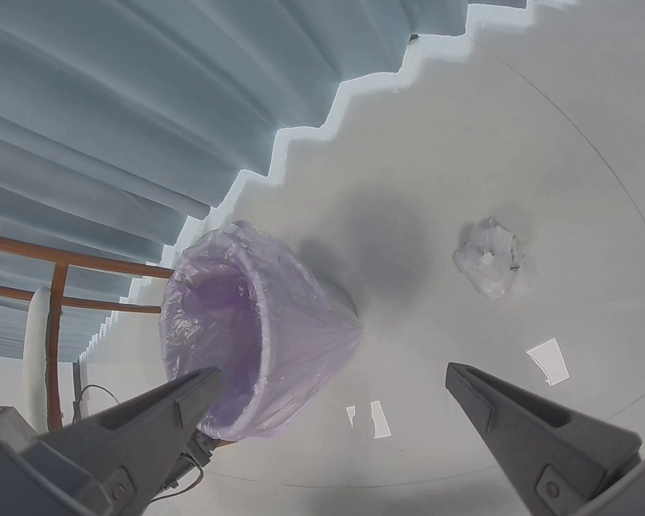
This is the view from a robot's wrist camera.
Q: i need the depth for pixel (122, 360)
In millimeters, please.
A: 1064 mm
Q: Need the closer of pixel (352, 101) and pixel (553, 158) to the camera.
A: pixel (553, 158)
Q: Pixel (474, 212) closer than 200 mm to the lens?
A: no
